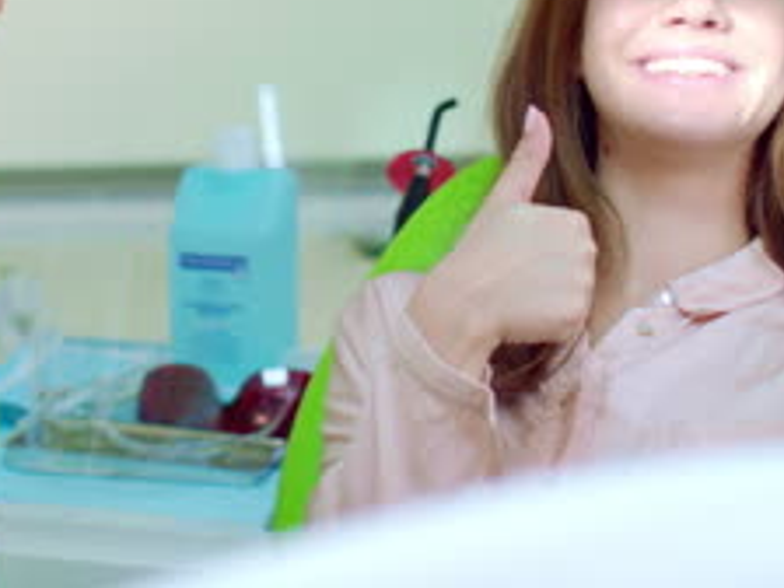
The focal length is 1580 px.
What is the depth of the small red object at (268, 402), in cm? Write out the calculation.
Edge pixels: (216, 427), (309, 372)
Physical size: about 10.0 cm
Size in the image = sqrt((309 - 216)^2 + (427 - 372)^2) = 108 px
Depth = focal length * physical size / size in the image = 1580 * 10.0 / 108 = 146.3 cm
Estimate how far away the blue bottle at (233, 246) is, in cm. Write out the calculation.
Edge pixels: (231, 129), (231, 396)
Physical size: about 27.6 cm
Size in the image = 396 - 129 = 267 px
Depth = focal length * physical size / size in the image = 1580 * 27.6 / 267 = 163.3 cm
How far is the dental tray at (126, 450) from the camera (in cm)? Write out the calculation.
Edge pixels: (4, 441), (279, 460)
Physical size: about 25.0 cm
Size in the image = sqrt((279 - 4)^2 + (460 - 441)^2) = 276 px
Depth = focal length * physical size / size in the image = 1580 * 25.0 / 276 = 143.1 cm
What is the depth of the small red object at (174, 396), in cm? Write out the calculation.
Edge pixels: (136, 405), (222, 405)
Physical size: about 8.0 cm
Size in the image = 222 - 136 = 86 px
Depth = focal length * physical size / size in the image = 1580 * 8.0 / 86 = 147.0 cm
